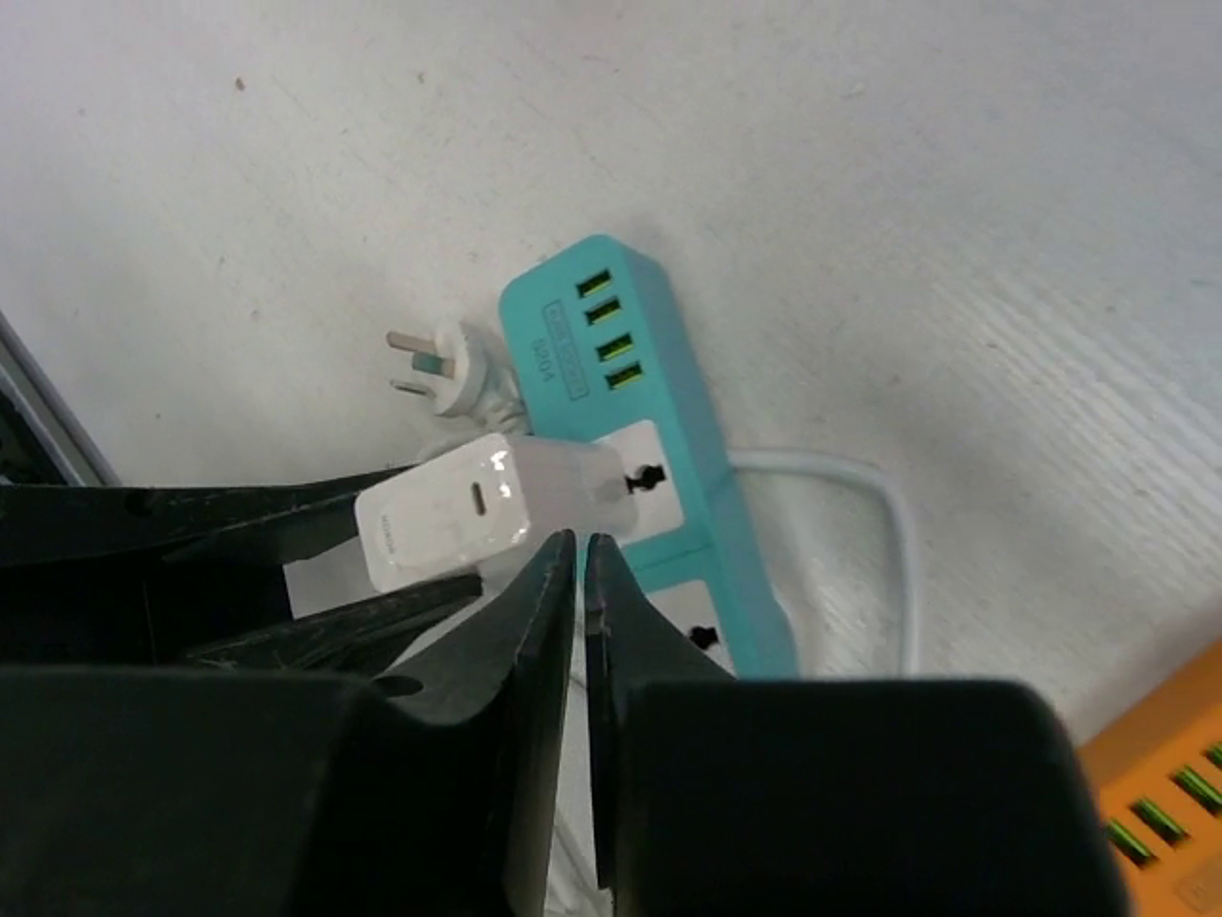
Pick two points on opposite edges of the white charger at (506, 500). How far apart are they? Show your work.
True span ≈ 7.6 cm
Opposite edges: (363, 552), (619, 461)
Span in the image = sqrt((619 - 363)^2 + (552 - 461)^2) = 272 px
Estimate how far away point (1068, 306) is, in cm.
20.8
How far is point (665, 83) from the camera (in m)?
0.254
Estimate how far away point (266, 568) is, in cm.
24.3
